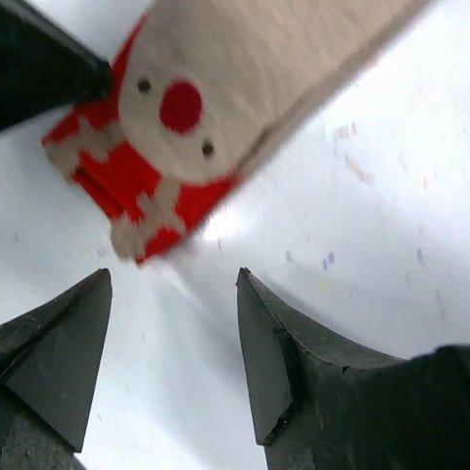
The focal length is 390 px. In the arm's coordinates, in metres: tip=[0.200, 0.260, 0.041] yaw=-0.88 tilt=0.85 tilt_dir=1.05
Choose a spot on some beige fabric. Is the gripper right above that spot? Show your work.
Beige fabric: at (263, 61)
Where the gripper would land: (200, 267)
Gap right in the image ≈ 0.030 m
Gap up in the image ≈ 0.085 m
Image right, in the arm's axes = (cos(yaw), sin(yaw)) = (cos(-0.88), sin(-0.88)) = (0.637, -0.771)
Image up, in the arm's axes = (-sin(yaw), cos(yaw)) = (0.771, 0.637)
Move = gap right × image right + gap up × image up = 0.030 × (0.637, -0.771) + 0.085 × (0.771, 0.637) = (0.085, 0.031) m
Goal = tip + move = (0.200, 0.260) + (0.085, 0.031) = (0.285, 0.291) m
Distance to move = √(0.085² + 0.031²) = 0.090 m
Lined up (within 0.02 m)? 0.090 ≥ 0.02, so no
